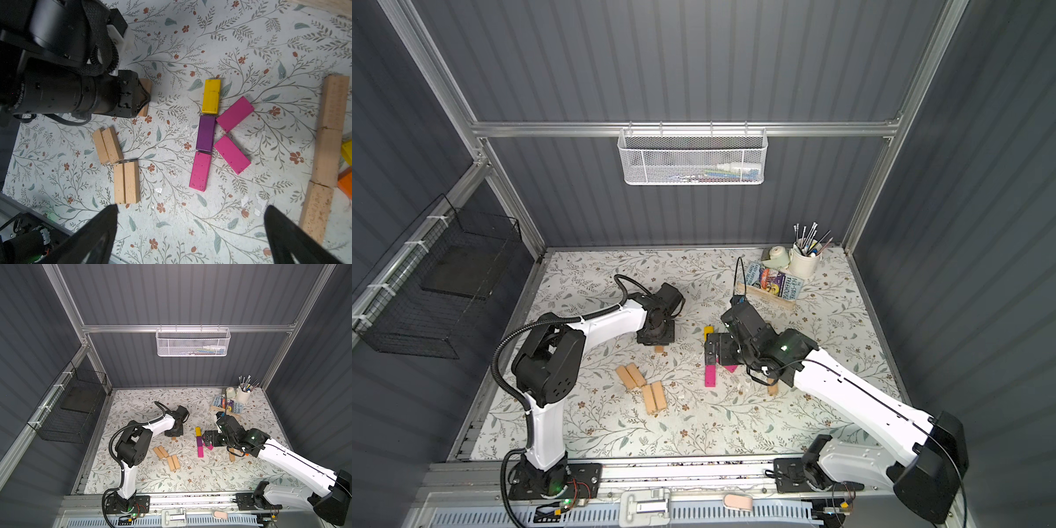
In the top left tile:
1. Along the hand's own axes, what displacement gets it to the yellow block at (211, 96)? Reply in plain English.
34 millimeters right, 17 millimeters up and 208 millimeters forward to get there.
2. How far in front of the tool tip does the magenta block at (200, 171) sit along the gripper's pointing direction, ignoring sideways offset? Reply in plain English.
140 millimeters ahead.
3. Is the purple block at (206, 133) less than 400 millimeters from the gripper's fingertips? Return a boolean.
True
4. Sideways adjustment for the magenta block at (200, 171)? Reply in plain English.
That's 13 millimeters right.
